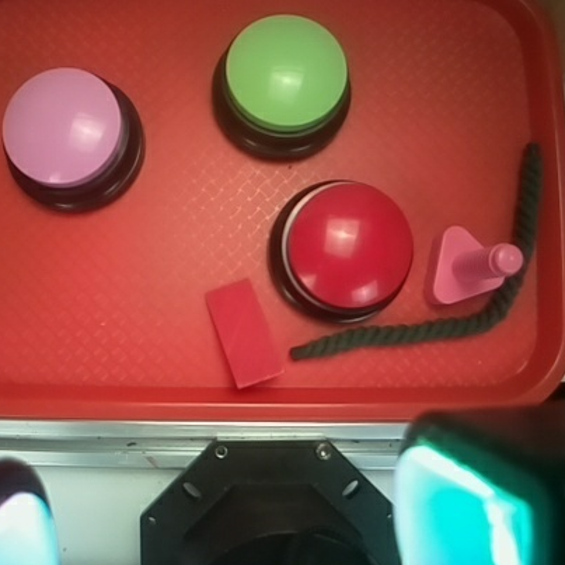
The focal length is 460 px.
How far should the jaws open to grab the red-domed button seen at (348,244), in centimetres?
roughly 7.3 centimetres
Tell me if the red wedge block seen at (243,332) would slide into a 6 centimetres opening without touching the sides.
yes
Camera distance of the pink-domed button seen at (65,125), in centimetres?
roughly 25.5 centimetres
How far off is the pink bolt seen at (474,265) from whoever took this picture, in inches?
roughly 10.6 inches
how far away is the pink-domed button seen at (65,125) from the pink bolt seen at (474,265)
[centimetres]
roughly 25.0 centimetres
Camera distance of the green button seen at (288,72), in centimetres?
roughly 26.0 centimetres
